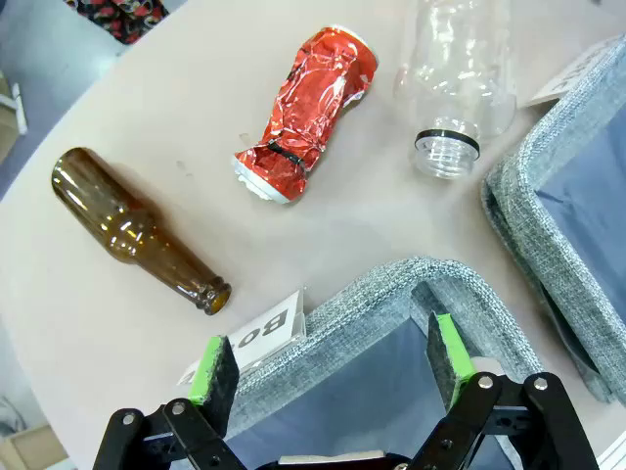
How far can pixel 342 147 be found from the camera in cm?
25.6

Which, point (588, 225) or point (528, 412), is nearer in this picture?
point (528, 412)

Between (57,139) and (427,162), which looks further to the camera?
(57,139)

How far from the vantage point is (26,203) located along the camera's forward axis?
0.308 meters

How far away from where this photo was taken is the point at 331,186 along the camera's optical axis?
255 mm

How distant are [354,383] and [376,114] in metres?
0.198

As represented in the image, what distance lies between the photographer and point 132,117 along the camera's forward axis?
0.291 metres

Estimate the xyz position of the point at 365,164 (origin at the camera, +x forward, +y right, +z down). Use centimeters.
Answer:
(25.2, 3.8, -5.5)

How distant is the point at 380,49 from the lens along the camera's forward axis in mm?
259

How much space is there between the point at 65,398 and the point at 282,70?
38.4 cm

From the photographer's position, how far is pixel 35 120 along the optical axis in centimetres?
143.2

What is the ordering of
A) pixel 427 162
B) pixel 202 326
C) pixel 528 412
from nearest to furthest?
pixel 528 412
pixel 427 162
pixel 202 326

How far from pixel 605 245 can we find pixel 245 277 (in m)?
0.284

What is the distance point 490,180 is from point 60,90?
6.660 feet

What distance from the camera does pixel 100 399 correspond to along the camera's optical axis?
0.888ft

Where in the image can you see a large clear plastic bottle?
(456,78)

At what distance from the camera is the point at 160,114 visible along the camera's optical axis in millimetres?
286

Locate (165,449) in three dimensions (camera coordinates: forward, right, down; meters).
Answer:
(0.090, -0.046, 0.065)
